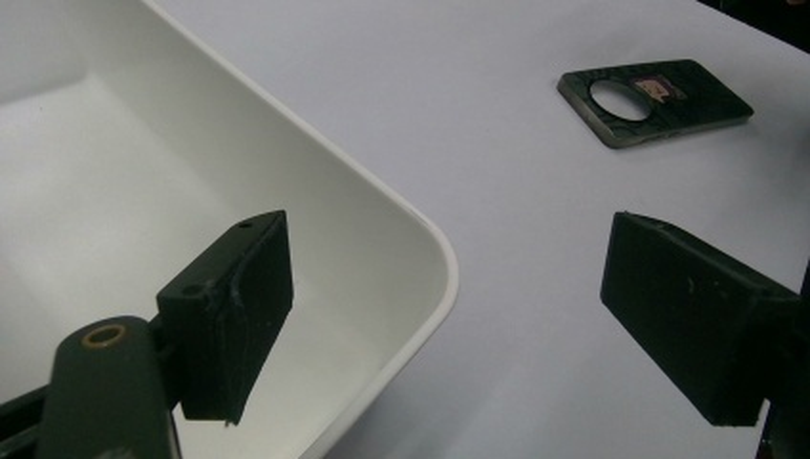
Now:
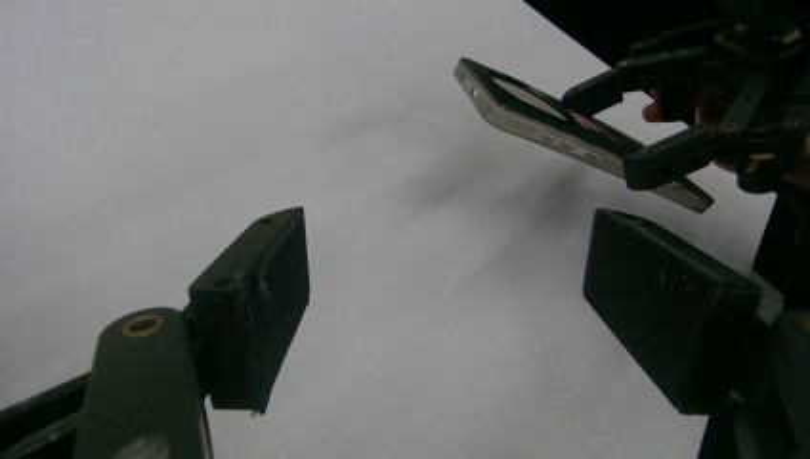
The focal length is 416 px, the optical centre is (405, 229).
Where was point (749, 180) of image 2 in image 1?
out of view
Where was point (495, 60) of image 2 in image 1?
out of view
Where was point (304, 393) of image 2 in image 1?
[451, 225]
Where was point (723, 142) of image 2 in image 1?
moved
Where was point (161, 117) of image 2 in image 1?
[298, 47]
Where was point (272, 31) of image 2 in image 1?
out of view
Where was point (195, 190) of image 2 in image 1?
[336, 94]
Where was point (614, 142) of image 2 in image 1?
moved
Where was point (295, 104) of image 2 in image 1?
[396, 32]
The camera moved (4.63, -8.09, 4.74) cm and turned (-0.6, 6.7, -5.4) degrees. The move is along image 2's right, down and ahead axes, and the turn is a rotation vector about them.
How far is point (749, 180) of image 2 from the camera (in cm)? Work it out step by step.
Same point in image 1: out of view, so can't triangulate
Depth ≈ 26.7 cm
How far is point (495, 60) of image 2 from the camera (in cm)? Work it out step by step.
Same point in image 1: out of view, so can't triangulate
Depth ≈ 41.3 cm
